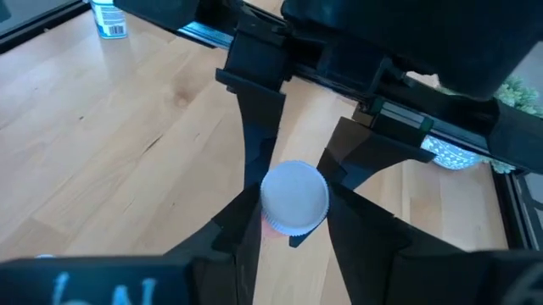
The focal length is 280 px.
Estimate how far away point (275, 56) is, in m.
0.105
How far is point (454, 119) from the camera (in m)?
0.118
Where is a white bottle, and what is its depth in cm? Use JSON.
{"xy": [110, 19], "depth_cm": 38.7}
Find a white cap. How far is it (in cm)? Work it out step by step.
Pixel: (294, 199)
Edges: (294, 161), (294, 235)
Apparent size = 235 − 161 = 74 px
Actual size ≈ 2.7 cm
Distance = focal length × actual size / apparent size = 280 × 2.7 / 74 = 10.2 cm
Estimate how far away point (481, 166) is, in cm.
45.9
